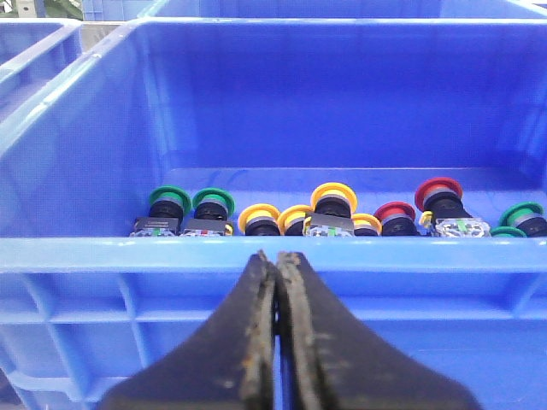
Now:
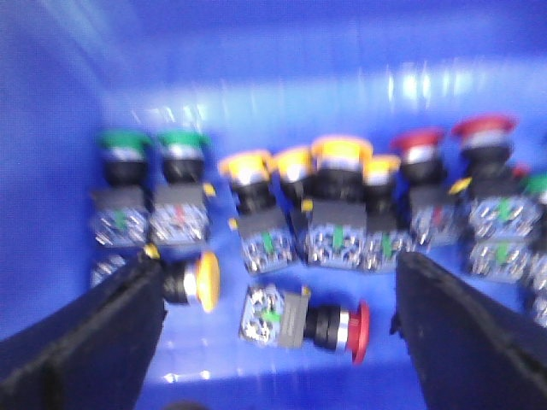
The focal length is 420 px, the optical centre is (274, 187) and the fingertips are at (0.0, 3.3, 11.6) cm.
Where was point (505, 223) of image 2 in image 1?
[465, 231]
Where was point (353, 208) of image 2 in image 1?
[343, 219]
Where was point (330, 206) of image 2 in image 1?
[325, 216]
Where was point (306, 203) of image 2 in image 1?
[307, 219]
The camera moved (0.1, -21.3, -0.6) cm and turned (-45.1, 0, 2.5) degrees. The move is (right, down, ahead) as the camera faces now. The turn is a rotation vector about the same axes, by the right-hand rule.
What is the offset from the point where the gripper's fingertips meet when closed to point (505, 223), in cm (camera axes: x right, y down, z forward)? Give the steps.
Match in image 1: (465, 231)
Lens distortion: small
Without the rotation = (465, 231) rotated by (45.1, 0, -2.5) degrees = (514, -167)
Disparity in y = -167 - 223 = -390 px
Pixels from centre = -167 - 187 = -354 px
Depth = (focal length × move down - pixels from centre × move ahead) / disparity = (420 × (-21.3) - (-354) × (-0.6)) / (-390) = (-8946 - 212.4) / (-390) = -9158.4 / (-390) = 23.5 cm
Right of the camera = (x - centre x) × depth / focal length = (505 - 274) × 23.5 / 420 = 12.9 cm
Down from the camera = (y - centre y) × depth / focal length = (223 - 187) × 23.5 / 420 = 2.0 cm
From the fingertips = (right, down, depth) - fingertips = (12.9, 2.0, 23.5) - (0.0, 3.3, 11.6) = (12.9, -1.3, 11.9) cm
If I closed now, would that point be between the fingertips? no
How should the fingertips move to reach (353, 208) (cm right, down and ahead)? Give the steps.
Match in image 1: (343, 219)
Lens distortion: small
Without the rotation = (343, 219) rotated by (45.1, 0, -2.5) degrees = (358, -180)
Disparity in y = -180 - 208 = -388 px
Pixels from centre = -180 - 187 = -367 px
Depth = (focal length × move down - pixels from centre × move ahead) / disparity = (420 × (-21.3) - (-367) × (-0.6)) / (-388) = (-8946 - 220.2) / (-388) = -9166.2 / (-388) = 23.6 cm
Right of the camera = (x - centre x) × depth / focal length = (353 - 274) × 23.6 / 420 = 4.4 cm
Down from the camera = (y - centre y) × depth / focal length = (208 - 187) × 23.6 / 420 = 1.2 cm
From the fingertips = (right, down, depth) - fingertips = (4.4, 1.2, 23.6) - (0.0, 3.3, 11.6) = (4.4, -2.1, 12.0) cm
If I closed now, would that point be between the fingertips? no
